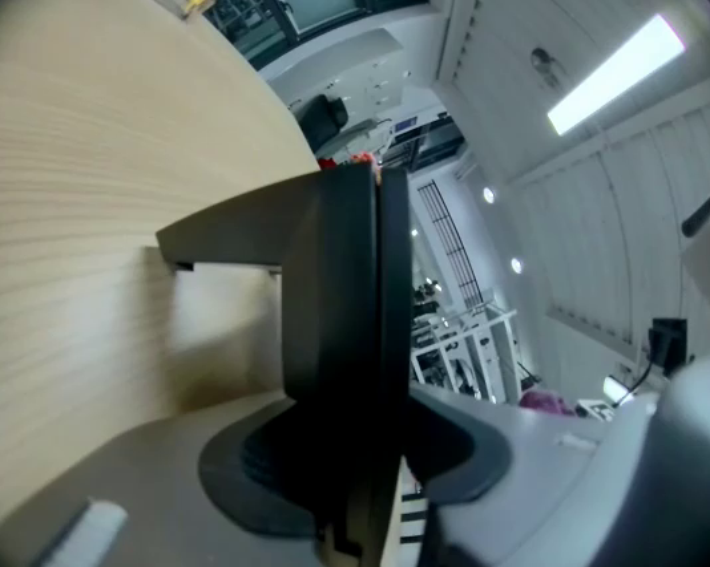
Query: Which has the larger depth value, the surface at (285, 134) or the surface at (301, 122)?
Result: the surface at (301, 122)
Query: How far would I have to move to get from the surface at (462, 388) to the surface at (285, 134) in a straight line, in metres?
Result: about 2.87 m
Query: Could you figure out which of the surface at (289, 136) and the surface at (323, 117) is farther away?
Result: the surface at (323, 117)
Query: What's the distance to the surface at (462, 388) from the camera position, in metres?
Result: about 2.18 m
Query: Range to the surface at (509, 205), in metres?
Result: about 2.28 m
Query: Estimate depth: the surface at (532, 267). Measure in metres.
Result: about 2.37 m
